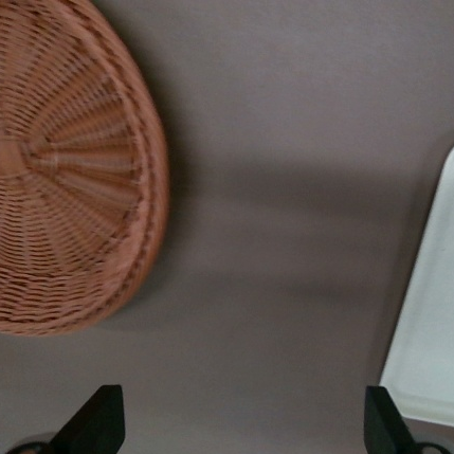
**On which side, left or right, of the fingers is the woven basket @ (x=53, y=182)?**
Left for the woven basket @ (x=53, y=182).

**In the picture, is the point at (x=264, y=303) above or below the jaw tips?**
In the picture, the point at (x=264, y=303) is above the jaw tips.

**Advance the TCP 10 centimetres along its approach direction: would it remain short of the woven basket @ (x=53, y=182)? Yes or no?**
yes

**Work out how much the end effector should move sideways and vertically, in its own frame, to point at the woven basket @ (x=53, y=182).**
You'd move 17.2 centimetres left and 8.6 centimetres up.

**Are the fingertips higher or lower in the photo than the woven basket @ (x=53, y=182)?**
In the photo, the fingertips appear lower than the woven basket @ (x=53, y=182).

